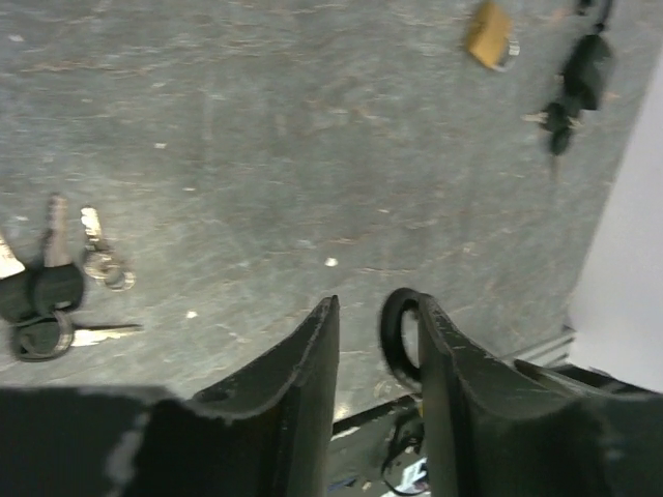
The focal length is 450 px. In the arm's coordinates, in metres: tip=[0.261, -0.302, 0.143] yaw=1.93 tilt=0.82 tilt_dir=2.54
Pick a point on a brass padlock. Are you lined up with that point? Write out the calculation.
Brass padlock: at (491, 44)
Going straight down, the gripper lands at: (212, 202)
Offset right in the picture: about 0.215 m
Offset up in the picture: about 0.076 m
Picture right, in the arm's axes = (cos(yaw), sin(yaw)) = (cos(1.93), sin(1.93)) = (-0.352, 0.936)
Picture up, in the arm's axes = (-sin(yaw), cos(yaw)) = (-0.936, -0.352)
Move = offset right * picture right + offset up * picture up = 0.215 * (-0.352, 0.936) + 0.076 * (-0.936, -0.352) = (-0.147, 0.174) m
New position = tip + move = (0.261, -0.302) + (-0.147, 0.174) = (0.114, -0.128) m
Distance to move = sqrt((-0.147)^2 + 0.174^2) = 0.228 m
Lined up (within 0.02 m)? 0.228 >= 0.02, so no
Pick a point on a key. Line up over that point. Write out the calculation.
Key: at (58, 282)
Going straight down, the gripper lands at: (212, 202)
Offset right in the picture: about -0.076 m
Offset up in the picture: about -0.017 m
Picture right, in the arm's axes = (cos(yaw), sin(yaw)) = (cos(1.93), sin(1.93)) = (-0.352, 0.936)
Picture up, in the arm's axes = (-sin(yaw), cos(yaw)) = (-0.936, -0.352)
Move = offset right * picture right + offset up * picture up = -0.076 * (-0.352, 0.936) + (-0.017) * (-0.936, -0.352) = (0.043, -0.065) m
New position = tip + move = (0.261, -0.302) + (0.043, -0.065) = (0.304, -0.367) m
Distance to move = sqrt(0.043^2 + (-0.065)^2) = 0.078 m
Lined up before the move (within 0.02 m)? 0.078 >= 0.02, so no
